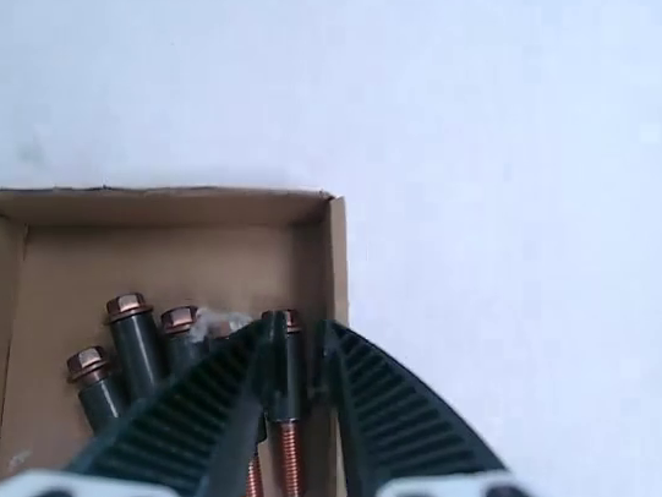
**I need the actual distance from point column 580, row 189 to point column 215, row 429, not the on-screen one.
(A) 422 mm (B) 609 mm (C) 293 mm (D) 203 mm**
(D)

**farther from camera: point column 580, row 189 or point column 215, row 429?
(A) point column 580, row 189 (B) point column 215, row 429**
(A)

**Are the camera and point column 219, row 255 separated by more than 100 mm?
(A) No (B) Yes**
(B)

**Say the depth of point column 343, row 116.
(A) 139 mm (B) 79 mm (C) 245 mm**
(C)

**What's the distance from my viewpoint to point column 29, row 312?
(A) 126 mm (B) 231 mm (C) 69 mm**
(B)

